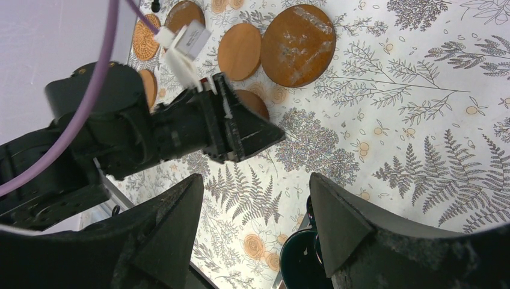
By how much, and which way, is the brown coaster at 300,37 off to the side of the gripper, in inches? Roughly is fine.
2 inches right
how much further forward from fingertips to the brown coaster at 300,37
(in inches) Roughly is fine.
10 inches
